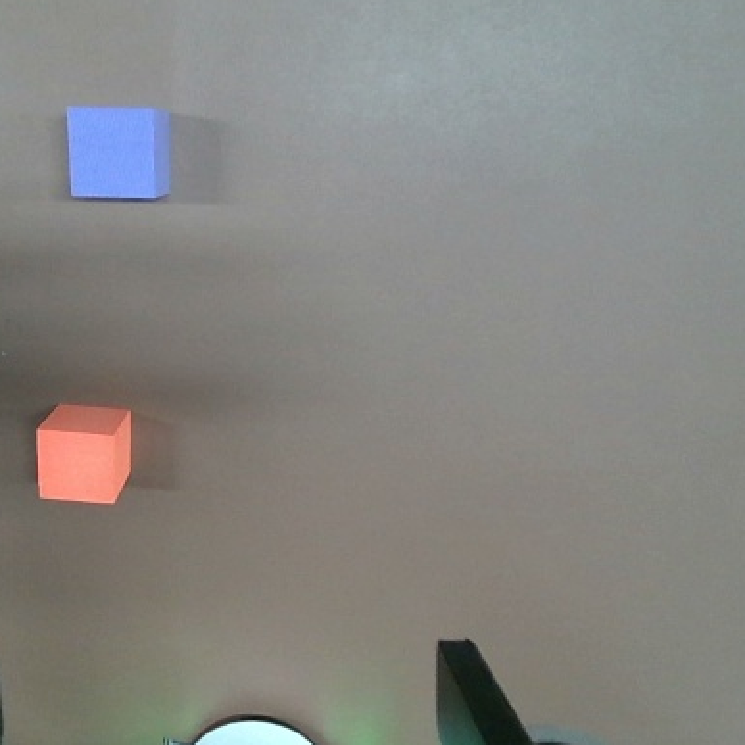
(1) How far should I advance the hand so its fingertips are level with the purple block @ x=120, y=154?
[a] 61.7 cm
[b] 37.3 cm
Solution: b
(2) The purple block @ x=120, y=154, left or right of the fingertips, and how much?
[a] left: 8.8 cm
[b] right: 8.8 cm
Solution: a
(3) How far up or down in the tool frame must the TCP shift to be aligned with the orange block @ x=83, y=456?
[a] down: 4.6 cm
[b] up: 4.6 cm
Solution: a
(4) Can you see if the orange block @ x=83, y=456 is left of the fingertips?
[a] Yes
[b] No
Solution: a
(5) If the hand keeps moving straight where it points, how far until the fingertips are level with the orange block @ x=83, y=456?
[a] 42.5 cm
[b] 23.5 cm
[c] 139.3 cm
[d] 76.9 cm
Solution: a
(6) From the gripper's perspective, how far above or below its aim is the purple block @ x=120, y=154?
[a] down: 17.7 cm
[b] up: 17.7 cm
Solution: b
